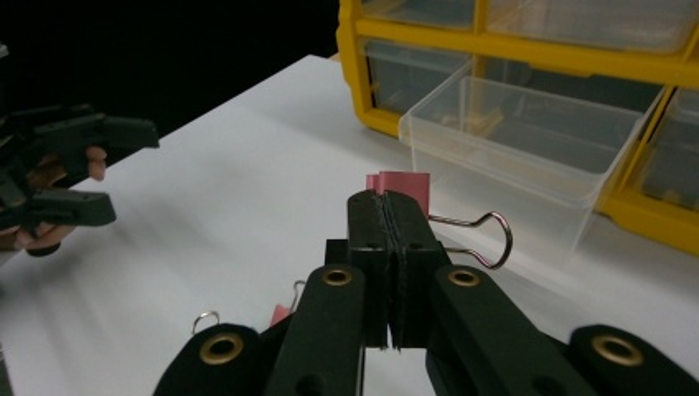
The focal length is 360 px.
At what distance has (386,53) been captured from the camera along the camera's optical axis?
325 millimetres

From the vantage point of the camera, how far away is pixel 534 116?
257 mm

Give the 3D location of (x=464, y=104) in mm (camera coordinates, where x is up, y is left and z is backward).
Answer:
(72, -89, -277)

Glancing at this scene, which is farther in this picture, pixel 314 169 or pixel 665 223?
pixel 314 169

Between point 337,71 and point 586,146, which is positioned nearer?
point 586,146

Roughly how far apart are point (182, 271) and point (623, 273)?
33.8 centimetres

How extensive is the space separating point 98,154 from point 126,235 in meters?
0.10

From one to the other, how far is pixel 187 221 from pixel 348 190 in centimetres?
16.4

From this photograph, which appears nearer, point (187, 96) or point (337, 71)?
point (337, 71)

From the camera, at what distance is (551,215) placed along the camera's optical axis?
0.655 feet

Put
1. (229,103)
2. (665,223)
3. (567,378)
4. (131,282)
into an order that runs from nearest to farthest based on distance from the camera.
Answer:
(567,378) → (665,223) → (131,282) → (229,103)

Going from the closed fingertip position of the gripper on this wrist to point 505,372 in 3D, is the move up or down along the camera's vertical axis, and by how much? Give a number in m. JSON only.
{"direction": "down", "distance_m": 0.017}

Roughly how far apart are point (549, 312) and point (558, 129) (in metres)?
0.13

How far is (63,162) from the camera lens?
288 millimetres

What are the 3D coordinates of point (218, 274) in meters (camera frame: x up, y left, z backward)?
(-0.065, 0.110, -0.301)

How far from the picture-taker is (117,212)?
15.19 inches

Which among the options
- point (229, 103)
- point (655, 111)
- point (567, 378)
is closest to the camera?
point (567, 378)

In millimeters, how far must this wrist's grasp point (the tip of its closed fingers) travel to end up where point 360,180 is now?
242

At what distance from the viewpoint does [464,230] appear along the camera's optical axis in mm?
286

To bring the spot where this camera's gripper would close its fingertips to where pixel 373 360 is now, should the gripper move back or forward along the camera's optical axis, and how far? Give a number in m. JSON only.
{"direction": "forward", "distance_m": 0.115}

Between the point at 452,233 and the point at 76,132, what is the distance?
307 mm

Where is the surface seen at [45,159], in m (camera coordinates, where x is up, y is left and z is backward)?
(0.030, 0.239, -0.280)

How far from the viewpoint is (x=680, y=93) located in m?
0.20

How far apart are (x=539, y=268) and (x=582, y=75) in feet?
0.43

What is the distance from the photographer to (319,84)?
0.52m

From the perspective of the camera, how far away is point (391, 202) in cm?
10.6

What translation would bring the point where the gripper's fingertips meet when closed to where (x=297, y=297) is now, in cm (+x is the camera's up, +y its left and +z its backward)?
(-6.9, 4.8, -15.9)
